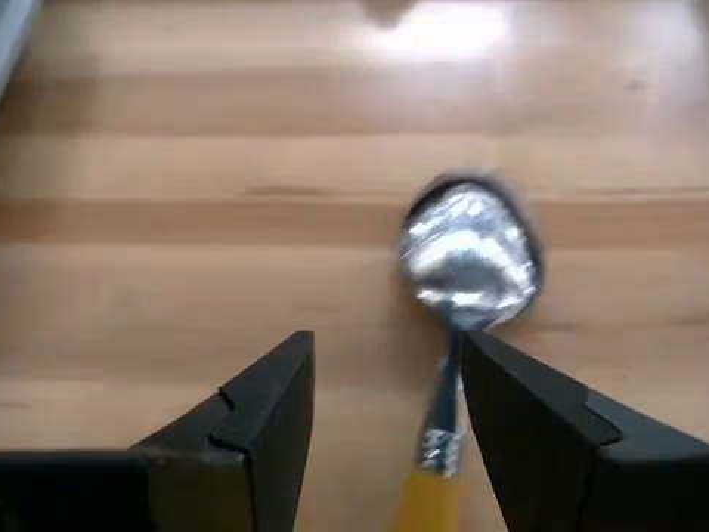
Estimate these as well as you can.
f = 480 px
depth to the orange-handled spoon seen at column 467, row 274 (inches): 5.3
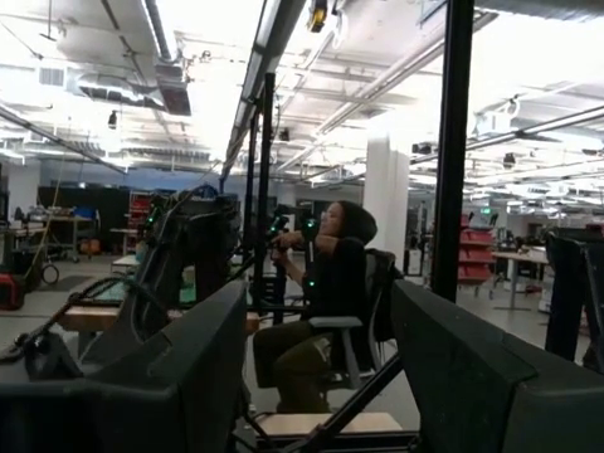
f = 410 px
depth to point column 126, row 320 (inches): 17.1
